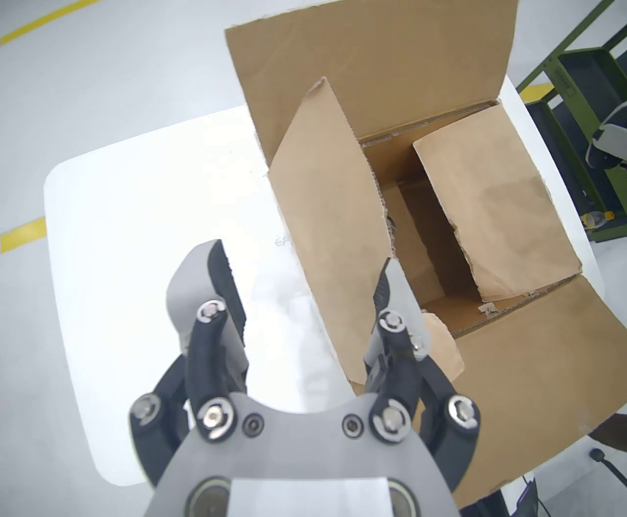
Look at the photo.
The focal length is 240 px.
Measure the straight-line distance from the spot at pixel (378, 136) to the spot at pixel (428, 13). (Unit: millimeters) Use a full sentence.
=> The Euclidean distance from the spot at pixel (378, 136) to the spot at pixel (428, 13) measures 114 millimeters.
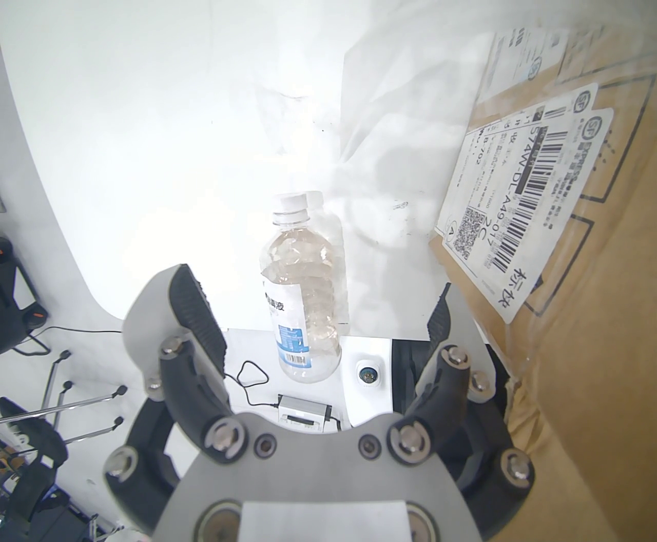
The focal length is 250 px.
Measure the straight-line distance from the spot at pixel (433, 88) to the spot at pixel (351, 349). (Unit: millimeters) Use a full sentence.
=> The Euclidean distance from the spot at pixel (433, 88) to the spot at pixel (351, 349) measures 568 millimeters.
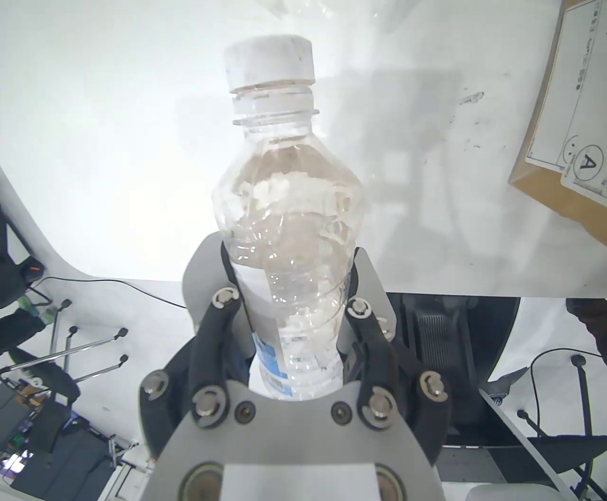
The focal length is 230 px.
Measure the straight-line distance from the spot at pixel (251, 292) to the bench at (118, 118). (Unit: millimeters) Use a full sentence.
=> The Euclidean distance from the spot at pixel (251, 292) to the bench at (118, 118) measures 183 millimeters.
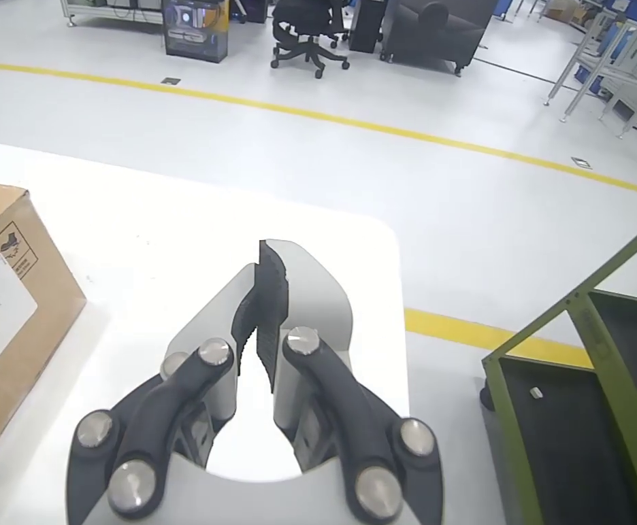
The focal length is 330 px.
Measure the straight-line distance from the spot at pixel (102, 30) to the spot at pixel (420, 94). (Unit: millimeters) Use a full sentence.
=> The Euclidean distance from the spot at pixel (102, 30) to the spot at pixel (420, 94) measures 2865 millimeters.
